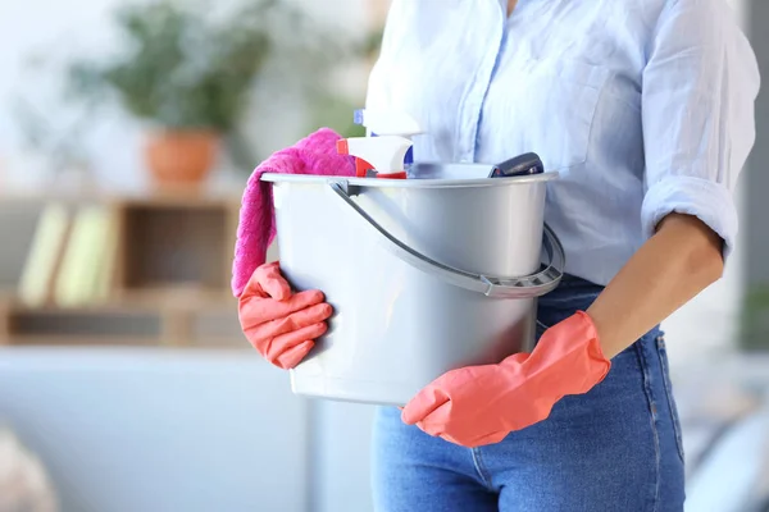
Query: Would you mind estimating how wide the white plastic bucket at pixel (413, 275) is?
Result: 28 cm
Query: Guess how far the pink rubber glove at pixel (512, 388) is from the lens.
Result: 158 cm
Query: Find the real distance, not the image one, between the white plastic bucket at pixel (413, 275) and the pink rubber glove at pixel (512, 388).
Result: 15 cm
